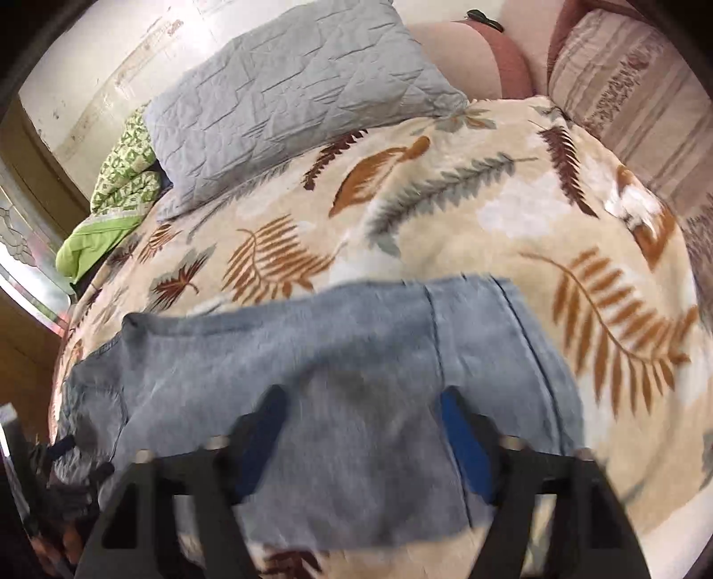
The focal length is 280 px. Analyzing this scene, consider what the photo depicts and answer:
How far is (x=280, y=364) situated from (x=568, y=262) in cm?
24.5

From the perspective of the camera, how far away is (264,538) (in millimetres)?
125

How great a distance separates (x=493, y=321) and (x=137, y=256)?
0.66 metres

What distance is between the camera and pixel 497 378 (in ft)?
0.42

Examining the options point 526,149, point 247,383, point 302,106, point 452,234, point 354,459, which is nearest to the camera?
point 354,459

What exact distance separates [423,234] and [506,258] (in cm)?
7.8

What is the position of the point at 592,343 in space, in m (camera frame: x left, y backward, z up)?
(-0.168, -0.146, -0.021)

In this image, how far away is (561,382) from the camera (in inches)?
4.18

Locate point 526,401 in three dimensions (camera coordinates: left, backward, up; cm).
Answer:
(-7.9, -11.0, -4.2)

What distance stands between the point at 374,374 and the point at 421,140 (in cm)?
32.0

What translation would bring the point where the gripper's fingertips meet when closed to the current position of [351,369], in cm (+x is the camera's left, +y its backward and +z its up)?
(0.7, -3.2, 0.4)

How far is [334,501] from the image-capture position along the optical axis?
0.12 meters

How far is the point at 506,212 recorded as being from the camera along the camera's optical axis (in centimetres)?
23.2

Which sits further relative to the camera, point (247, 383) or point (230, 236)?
point (230, 236)

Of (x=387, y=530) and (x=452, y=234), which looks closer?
(x=387, y=530)

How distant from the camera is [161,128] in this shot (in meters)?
0.38

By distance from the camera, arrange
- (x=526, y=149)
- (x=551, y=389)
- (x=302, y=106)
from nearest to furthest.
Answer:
(x=551, y=389), (x=526, y=149), (x=302, y=106)

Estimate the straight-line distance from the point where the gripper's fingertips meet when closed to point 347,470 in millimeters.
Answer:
49

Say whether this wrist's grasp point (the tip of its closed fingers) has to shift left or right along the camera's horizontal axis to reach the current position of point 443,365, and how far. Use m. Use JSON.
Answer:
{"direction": "right", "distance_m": 0.045}

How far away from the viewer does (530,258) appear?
0.20 m

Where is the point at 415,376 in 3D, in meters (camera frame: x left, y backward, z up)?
(-0.030, -0.151, -0.035)

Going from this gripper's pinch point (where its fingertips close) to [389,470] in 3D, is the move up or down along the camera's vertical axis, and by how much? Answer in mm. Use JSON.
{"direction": "down", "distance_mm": 45}

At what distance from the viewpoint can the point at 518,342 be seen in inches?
5.29

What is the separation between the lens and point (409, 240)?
228mm

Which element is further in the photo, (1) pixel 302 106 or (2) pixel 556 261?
(1) pixel 302 106

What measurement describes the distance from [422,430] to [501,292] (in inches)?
3.79

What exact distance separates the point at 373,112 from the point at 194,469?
500mm
